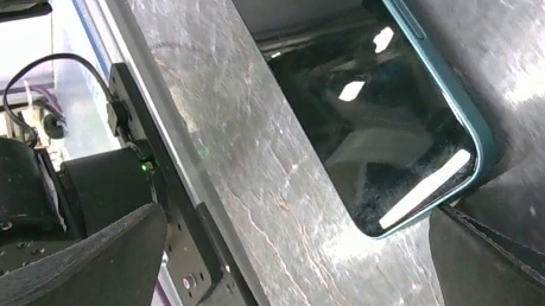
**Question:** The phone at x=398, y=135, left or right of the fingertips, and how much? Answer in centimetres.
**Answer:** right by 3.2 cm

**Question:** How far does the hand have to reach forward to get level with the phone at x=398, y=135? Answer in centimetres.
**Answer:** about 1.9 cm

